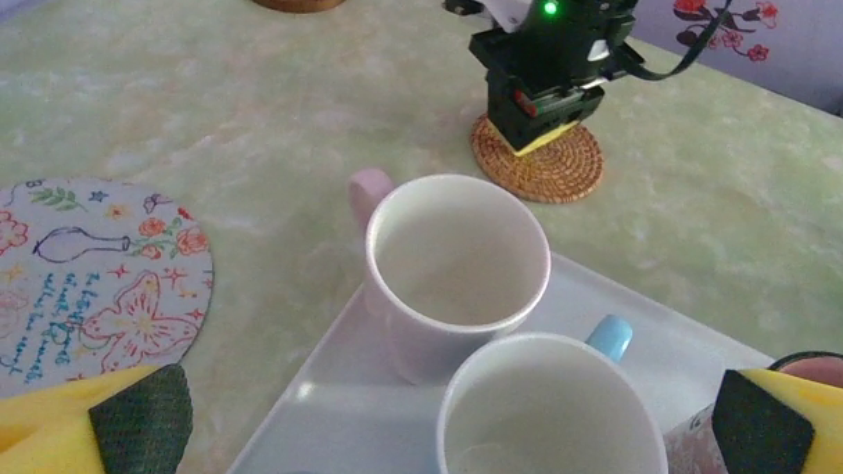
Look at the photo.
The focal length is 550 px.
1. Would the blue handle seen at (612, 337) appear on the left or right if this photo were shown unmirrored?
right
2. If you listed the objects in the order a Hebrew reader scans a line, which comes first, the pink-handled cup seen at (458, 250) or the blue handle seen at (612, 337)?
the blue handle
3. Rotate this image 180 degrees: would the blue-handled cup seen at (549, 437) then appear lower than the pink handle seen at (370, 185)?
no
